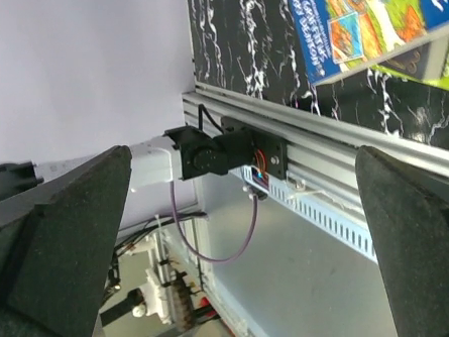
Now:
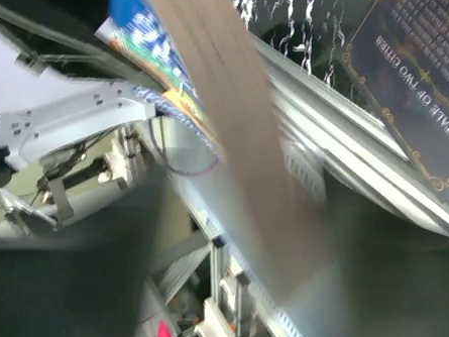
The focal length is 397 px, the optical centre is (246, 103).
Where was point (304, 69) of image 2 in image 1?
[314, 113]
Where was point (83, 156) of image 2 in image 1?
[117, 288]
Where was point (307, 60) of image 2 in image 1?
[314, 103]
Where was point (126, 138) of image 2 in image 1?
[161, 264]
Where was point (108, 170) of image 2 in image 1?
[142, 303]
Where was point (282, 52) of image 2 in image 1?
[292, 107]
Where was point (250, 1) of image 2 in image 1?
[261, 72]
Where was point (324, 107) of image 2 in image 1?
[337, 143]
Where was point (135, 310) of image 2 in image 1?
on the gripper
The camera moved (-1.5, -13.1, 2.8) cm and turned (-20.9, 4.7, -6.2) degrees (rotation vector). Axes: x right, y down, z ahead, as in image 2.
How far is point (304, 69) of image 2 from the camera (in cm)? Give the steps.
Same point in image 1: (314, 113)
Lens distortion: small
With the camera's turn undone = (314, 113) rotated by (20.9, -4.7, 6.2) degrees = (290, -30)
Shift in y = -30 - 69 = -99 px
Pixels from centre = -30 - 103 = -133 px
Depth = (focal length * move down - pixels from centre * move ahead) / shift = (397 * (-13.1) - (-133) * 2.8) / (-99) = (-5200.7 - (-372.4)) / (-99) = -4828.3 / (-99) = 48.8 cm
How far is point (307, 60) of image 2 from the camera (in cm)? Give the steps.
Same point in image 1: (314, 103)
Lens distortion: small
With the camera's turn undone = (314, 103) rotated by (20.9, -4.7, 6.2) degrees = (292, -41)
Shift in y = -41 - 60 = -101 px
Pixels from centre = -41 - 103 = -144 px
Depth = (focal length * move down - pixels from centre * move ahead) / shift = (397 * (-13.1) - (-144) * 2.8) / (-101) = (-5200.7 - (-403.2)) / (-101) = -4797.5 / (-101) = 47.5 cm
